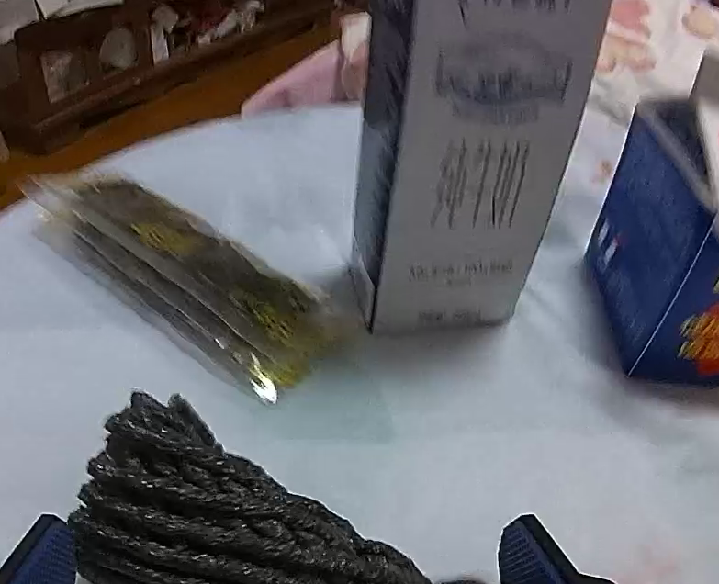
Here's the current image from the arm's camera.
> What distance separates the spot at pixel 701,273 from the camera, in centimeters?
From the lens, the spot at pixel 701,273 is about 14.9cm away.
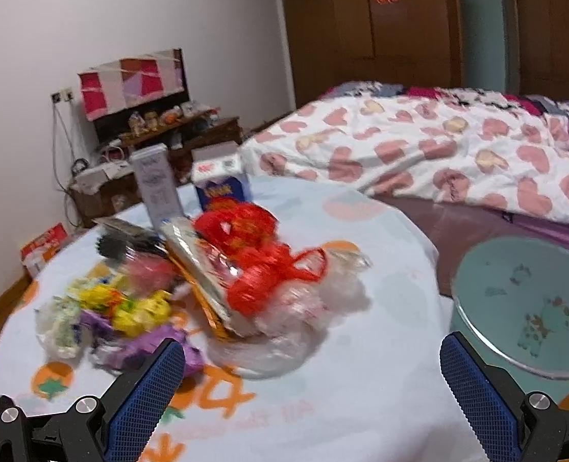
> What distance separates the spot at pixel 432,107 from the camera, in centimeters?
From the lens, the spot at pixel 432,107 is about 111.2cm away.
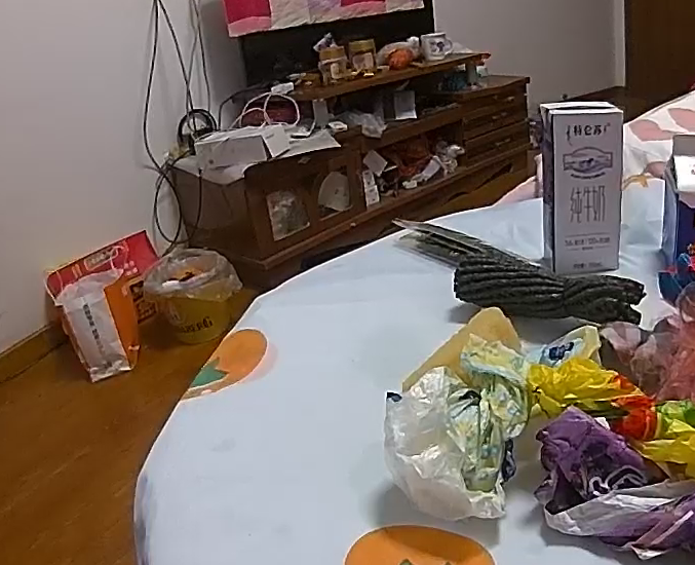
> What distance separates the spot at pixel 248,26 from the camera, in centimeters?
From the lens, the spot at pixel 248,26 is about 198.4cm away.
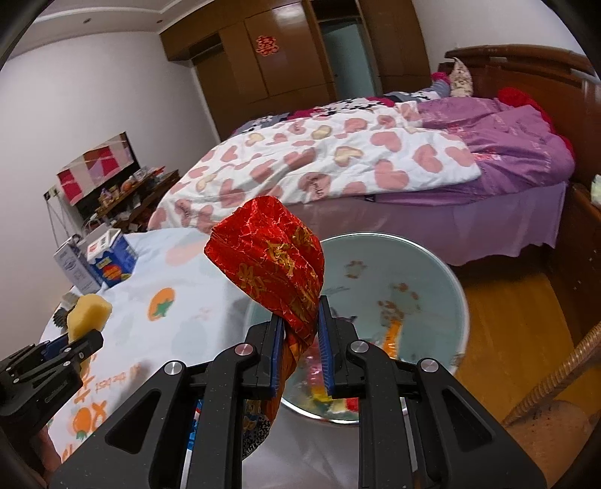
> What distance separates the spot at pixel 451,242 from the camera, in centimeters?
From the lens, the spot at pixel 451,242 is about 66.4cm away.
